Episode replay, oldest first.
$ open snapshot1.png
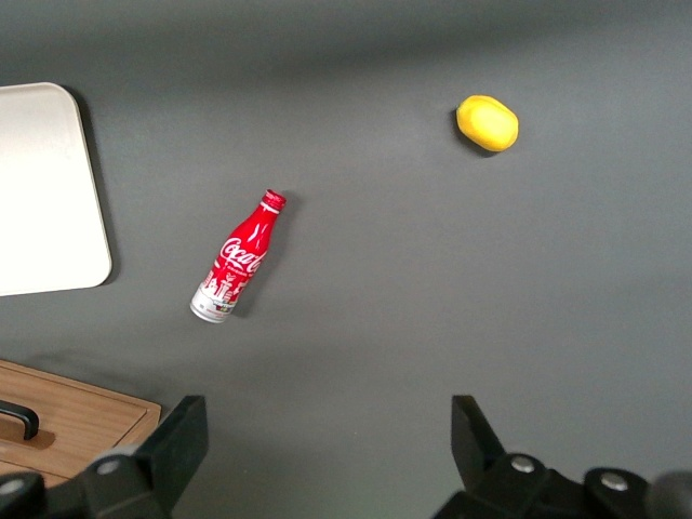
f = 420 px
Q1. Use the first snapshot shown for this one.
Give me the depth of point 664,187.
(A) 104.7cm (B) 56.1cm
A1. B

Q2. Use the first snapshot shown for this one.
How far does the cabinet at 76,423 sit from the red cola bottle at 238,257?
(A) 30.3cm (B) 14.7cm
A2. A

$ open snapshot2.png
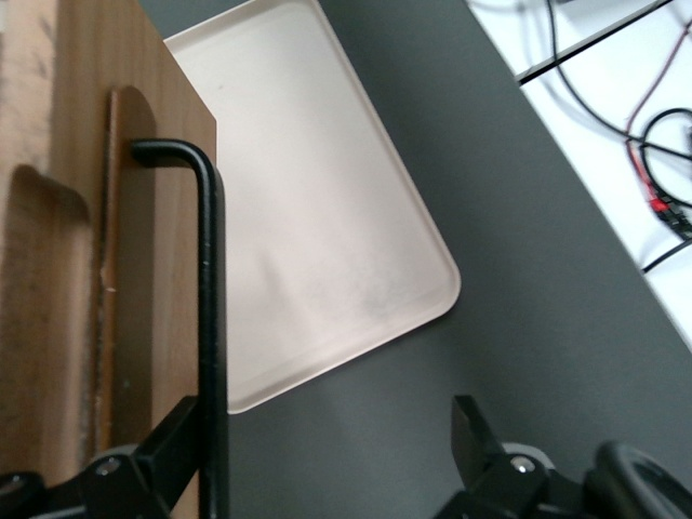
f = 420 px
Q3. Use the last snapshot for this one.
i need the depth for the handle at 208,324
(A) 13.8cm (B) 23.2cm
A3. A

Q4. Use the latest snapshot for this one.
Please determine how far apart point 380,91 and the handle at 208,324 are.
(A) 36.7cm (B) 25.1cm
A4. A

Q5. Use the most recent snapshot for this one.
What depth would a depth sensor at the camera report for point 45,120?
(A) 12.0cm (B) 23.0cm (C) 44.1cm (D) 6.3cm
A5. A

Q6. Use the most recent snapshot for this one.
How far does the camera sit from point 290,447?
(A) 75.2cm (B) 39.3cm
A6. B

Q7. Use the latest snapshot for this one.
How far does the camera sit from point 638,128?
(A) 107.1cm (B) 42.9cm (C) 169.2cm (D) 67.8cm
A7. B

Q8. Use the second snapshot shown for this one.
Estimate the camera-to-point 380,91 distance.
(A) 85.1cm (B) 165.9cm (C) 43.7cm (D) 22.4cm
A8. C

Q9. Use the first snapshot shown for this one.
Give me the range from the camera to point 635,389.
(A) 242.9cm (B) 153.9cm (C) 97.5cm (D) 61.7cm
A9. D

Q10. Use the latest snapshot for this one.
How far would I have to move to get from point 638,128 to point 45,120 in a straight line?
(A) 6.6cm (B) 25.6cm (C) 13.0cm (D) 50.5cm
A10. D

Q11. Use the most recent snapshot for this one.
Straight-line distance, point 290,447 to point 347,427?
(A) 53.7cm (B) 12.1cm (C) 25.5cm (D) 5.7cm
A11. D

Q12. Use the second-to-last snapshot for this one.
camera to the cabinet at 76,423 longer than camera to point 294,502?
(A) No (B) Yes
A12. A

